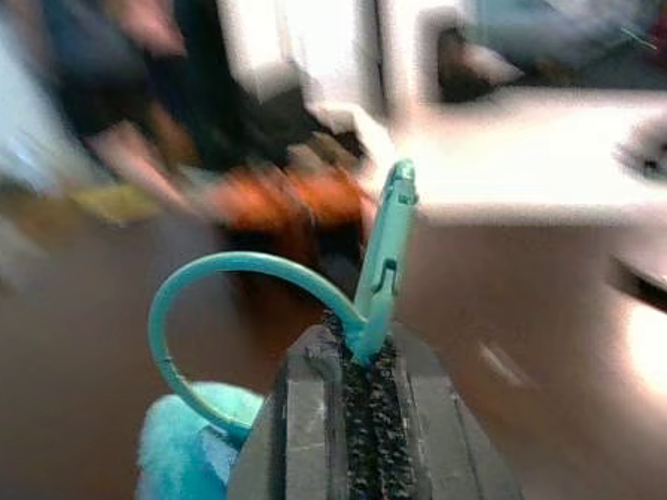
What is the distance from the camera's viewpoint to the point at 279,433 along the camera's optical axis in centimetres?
7.9

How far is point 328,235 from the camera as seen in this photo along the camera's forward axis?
527 mm

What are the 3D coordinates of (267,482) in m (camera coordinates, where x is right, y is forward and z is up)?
(-0.008, 0.072, -0.028)

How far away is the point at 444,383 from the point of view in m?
0.09

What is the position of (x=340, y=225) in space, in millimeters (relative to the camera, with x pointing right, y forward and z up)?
(4, 524, 20)

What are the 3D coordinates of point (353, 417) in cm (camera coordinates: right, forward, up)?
(0.3, 8.1, -2.3)

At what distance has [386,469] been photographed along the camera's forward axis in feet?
0.24

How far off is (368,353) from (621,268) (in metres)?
0.49

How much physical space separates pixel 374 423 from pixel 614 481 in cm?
29.9

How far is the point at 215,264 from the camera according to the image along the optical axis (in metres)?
0.12

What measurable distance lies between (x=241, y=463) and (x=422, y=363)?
0.03 meters

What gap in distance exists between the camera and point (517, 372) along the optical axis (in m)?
0.42

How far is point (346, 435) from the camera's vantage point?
78 mm

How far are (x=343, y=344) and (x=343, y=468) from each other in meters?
0.03

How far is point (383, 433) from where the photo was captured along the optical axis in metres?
0.08

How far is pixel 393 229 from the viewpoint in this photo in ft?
0.33
